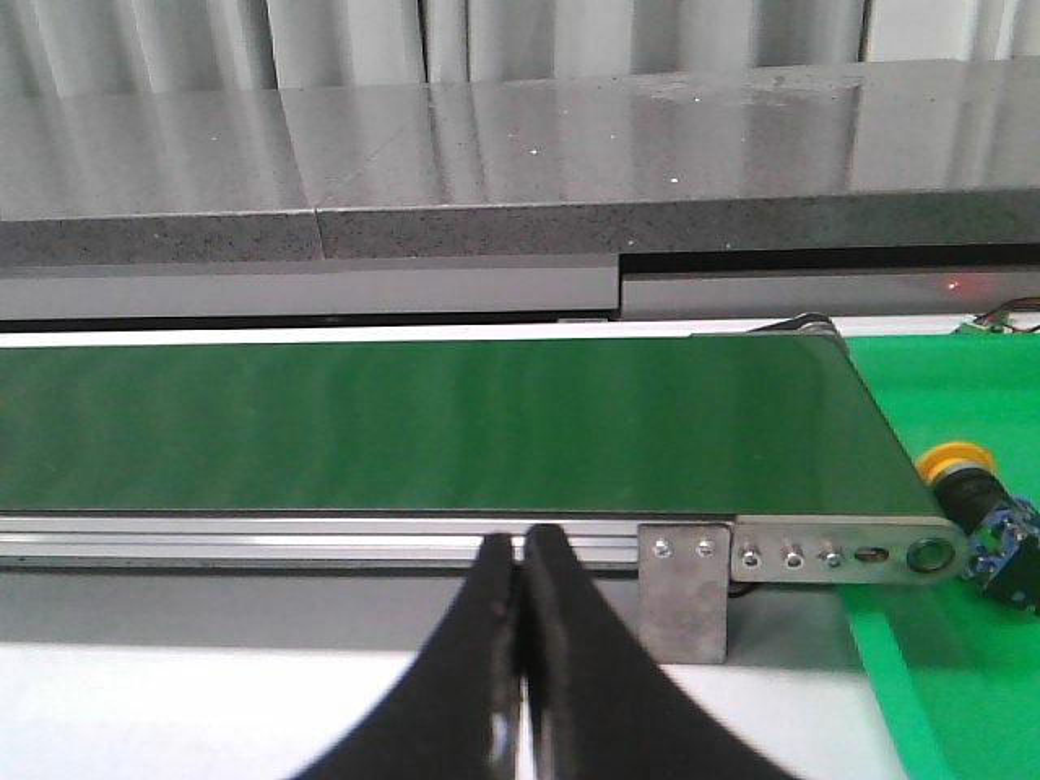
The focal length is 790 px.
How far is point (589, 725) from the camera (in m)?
0.068
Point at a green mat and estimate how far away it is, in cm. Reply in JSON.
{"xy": [961, 392], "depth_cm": 43.8}
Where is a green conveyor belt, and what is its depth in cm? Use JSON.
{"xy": [421, 424], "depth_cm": 34.6}
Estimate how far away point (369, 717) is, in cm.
7.1
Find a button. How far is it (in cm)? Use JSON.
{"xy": [980, 509], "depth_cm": 31.5}
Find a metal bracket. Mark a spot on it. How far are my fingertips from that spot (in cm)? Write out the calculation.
Where the fingertips would meet: at (530, 589), depth ≈ 11.7 cm
Metal bracket: at (684, 587), depth ≈ 28.7 cm
Forward = object depth − fingertip depth = 28.7 − 11.7 = 17.0 cm
Right of the fingertips ≈ 5.6 cm
Down from the fingertips ≈ 4.5 cm
Straight-line distance = √(forward² + right² + down²) = √(17.0² + 5.6² + 4.5²) = 18.5 cm
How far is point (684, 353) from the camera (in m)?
0.381
